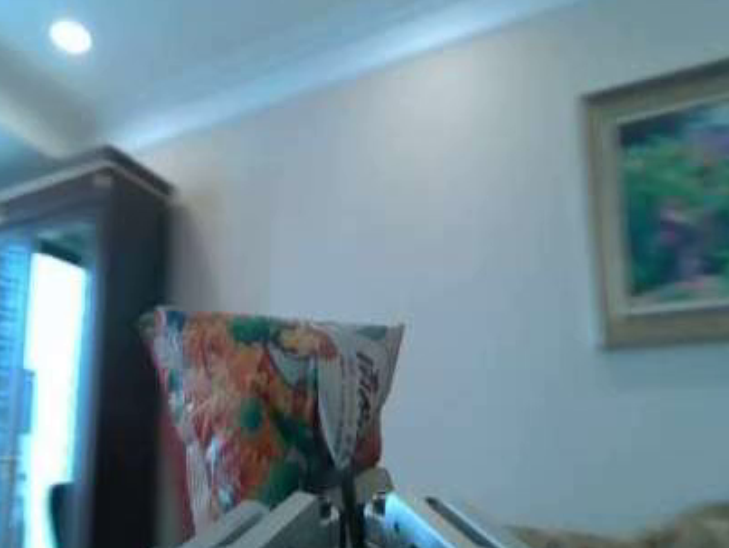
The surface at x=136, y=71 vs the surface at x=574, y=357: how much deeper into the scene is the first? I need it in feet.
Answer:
By about 2.7 feet.
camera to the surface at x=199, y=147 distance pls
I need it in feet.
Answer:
9.2 feet, roughly.
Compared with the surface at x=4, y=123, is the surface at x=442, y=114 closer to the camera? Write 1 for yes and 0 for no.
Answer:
1
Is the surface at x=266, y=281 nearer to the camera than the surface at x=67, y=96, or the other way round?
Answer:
It's the surface at x=266, y=281.
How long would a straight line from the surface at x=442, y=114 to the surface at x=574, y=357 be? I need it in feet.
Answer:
It's about 2.7 feet.
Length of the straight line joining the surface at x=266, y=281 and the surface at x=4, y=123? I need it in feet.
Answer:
roughly 4.8 feet
